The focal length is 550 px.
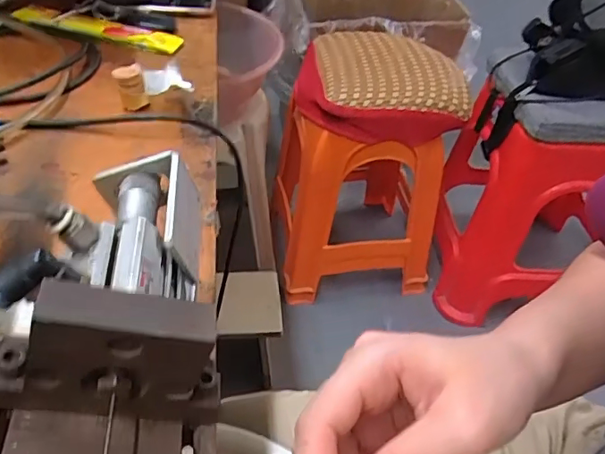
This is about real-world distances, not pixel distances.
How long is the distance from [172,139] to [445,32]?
44.62 inches

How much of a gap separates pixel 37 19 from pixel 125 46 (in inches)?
5.14

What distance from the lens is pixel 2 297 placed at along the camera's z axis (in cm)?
20.8

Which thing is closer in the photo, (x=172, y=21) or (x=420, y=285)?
(x=172, y=21)

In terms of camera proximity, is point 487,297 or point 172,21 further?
point 487,297

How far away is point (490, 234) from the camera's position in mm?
1133

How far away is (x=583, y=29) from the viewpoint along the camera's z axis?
101.7 centimetres

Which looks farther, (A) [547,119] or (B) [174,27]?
(A) [547,119]

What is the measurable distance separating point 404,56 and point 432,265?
0.481 metres

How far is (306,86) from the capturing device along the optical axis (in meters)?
1.109

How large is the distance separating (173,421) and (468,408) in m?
0.138

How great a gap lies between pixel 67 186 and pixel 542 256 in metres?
1.388

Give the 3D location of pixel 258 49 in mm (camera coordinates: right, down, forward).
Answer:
(-103, -415, 1271)

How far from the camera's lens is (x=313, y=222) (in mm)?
1144

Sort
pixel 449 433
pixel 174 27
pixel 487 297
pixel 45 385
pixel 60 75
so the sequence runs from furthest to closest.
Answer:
pixel 487 297 → pixel 174 27 → pixel 60 75 → pixel 45 385 → pixel 449 433

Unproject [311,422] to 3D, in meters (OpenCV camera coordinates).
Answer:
(0.003, 0.074, 0.208)

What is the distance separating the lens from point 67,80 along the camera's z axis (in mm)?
523

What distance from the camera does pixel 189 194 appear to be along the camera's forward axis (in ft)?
1.026

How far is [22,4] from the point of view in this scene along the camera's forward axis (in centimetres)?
62.2

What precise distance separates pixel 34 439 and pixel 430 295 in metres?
1.211

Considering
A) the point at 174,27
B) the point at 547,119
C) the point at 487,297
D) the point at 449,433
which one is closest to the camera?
the point at 449,433

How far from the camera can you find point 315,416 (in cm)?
20.9

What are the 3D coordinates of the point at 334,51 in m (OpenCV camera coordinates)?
(0.064, -0.354, 1.102)
